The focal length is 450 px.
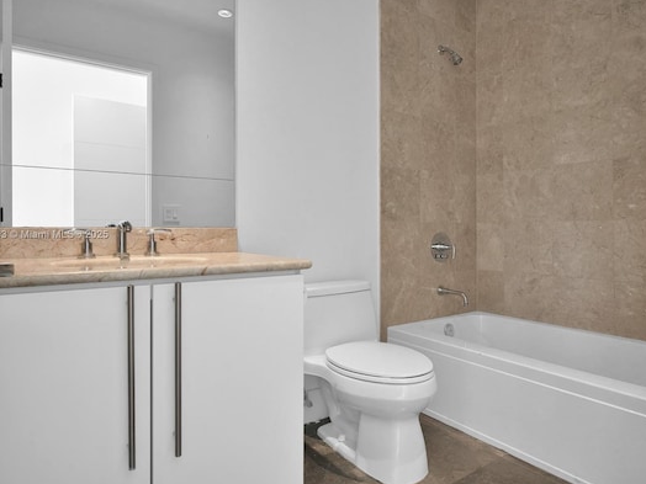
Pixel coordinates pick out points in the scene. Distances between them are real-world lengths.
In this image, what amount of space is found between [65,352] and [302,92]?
153 centimetres

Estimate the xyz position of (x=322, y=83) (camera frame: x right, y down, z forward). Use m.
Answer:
(0.00, -0.79, 2.24)

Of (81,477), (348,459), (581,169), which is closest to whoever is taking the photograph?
(81,477)

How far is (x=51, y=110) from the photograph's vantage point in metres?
1.63

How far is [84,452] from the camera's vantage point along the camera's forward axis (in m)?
1.16

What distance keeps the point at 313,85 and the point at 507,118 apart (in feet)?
4.19

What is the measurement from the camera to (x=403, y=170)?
2.51 m

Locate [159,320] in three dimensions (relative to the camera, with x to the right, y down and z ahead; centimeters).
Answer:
(-44, 21, 125)

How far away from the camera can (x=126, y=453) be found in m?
1.21

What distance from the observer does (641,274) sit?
2129 millimetres

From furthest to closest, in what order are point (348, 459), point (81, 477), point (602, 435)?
point (348, 459) > point (602, 435) > point (81, 477)

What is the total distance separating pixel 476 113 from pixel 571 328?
1.44 metres

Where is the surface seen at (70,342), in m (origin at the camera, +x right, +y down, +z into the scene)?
(-0.61, 0.25, 1.14)

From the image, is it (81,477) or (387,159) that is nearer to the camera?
(81,477)

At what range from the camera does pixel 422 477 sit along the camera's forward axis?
175 centimetres

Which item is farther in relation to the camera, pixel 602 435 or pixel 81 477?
pixel 602 435

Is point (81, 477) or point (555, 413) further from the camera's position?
point (555, 413)

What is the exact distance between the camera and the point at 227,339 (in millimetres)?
1345

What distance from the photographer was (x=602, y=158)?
2258mm

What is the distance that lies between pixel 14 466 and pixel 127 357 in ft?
1.05

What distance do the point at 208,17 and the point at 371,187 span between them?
3.63 feet

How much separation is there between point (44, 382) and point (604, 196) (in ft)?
8.09

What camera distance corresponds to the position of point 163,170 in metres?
1.85
